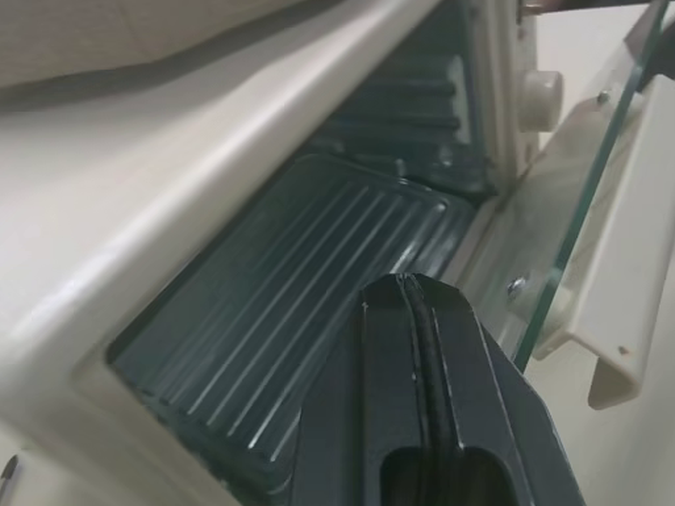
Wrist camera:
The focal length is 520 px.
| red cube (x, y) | Not in the image. |
